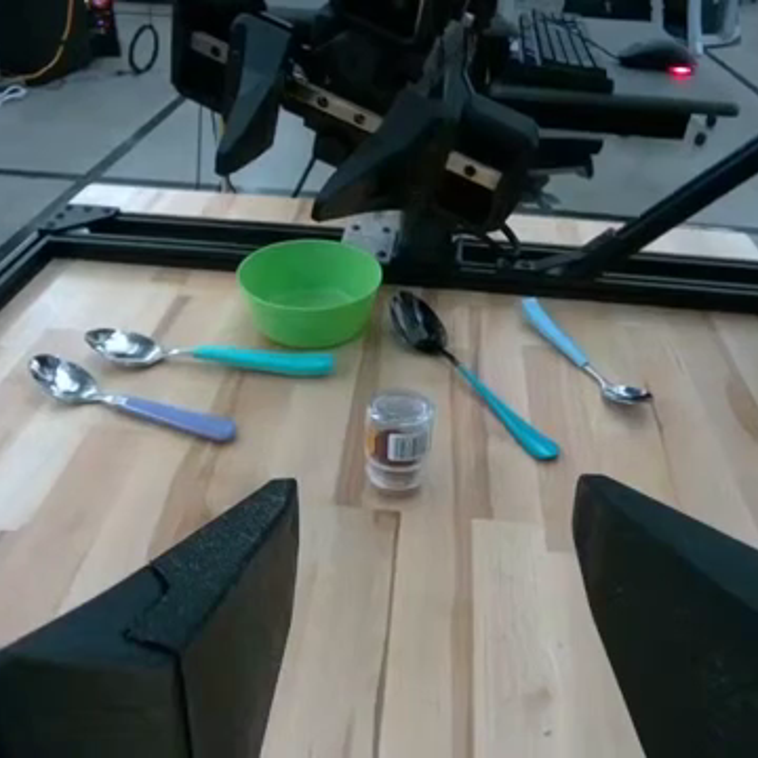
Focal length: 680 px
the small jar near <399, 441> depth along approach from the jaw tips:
0.271 meters
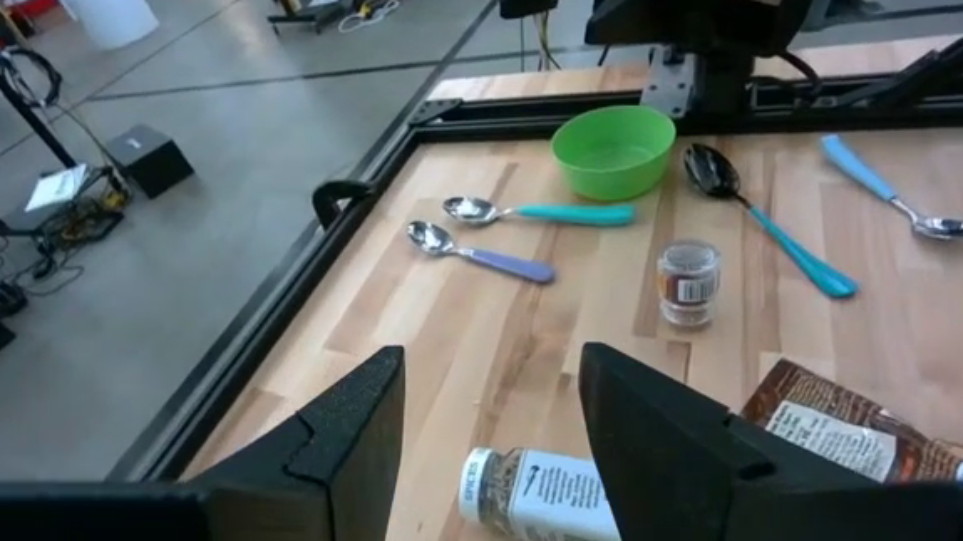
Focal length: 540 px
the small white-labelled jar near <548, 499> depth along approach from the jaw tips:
0.144 meters
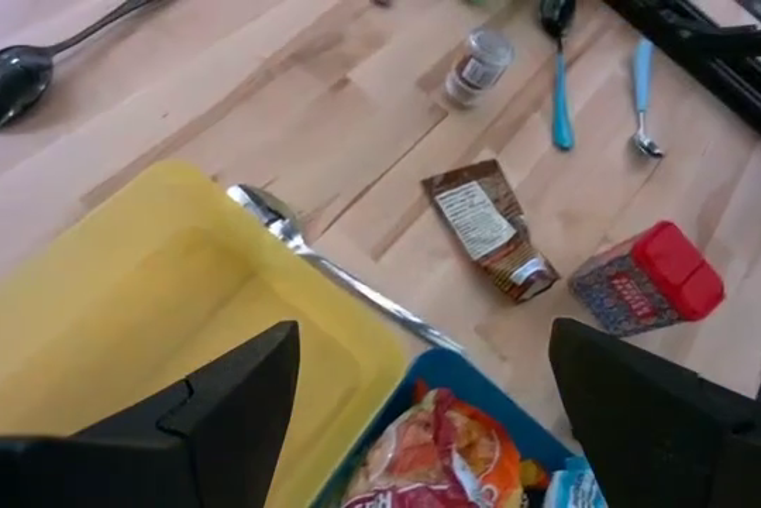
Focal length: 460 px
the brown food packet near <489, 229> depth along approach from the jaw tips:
0.252 meters
